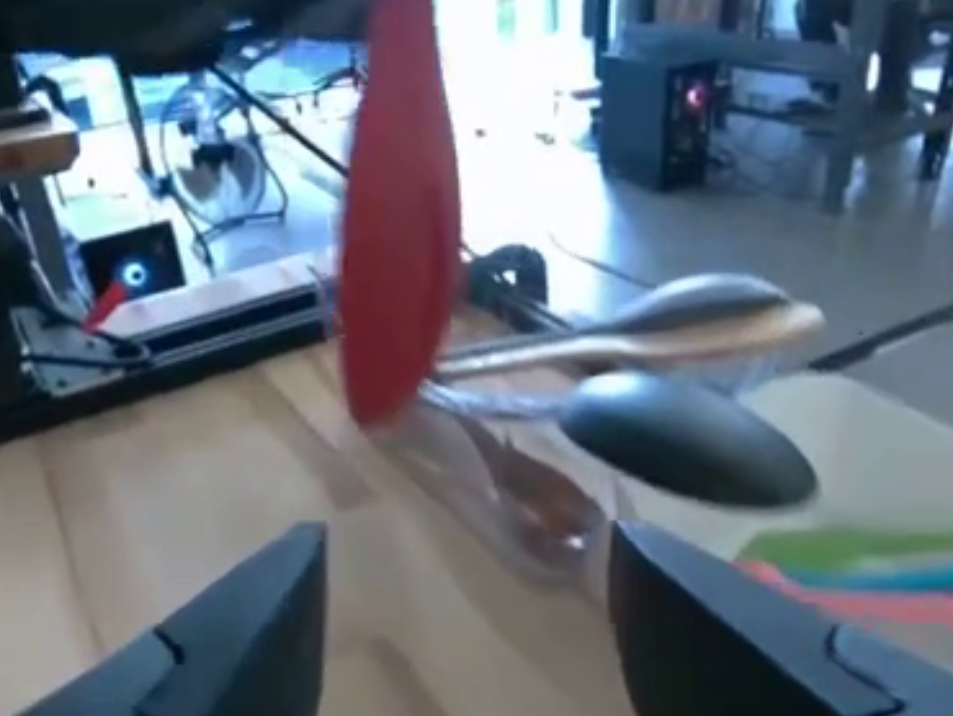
the black ladle at (681, 441) range from camera: 283 millimetres
true length of the black ladle at (681, 441): 88 millimetres
the pale spoon at (719, 315) camera distance: 387 millimetres
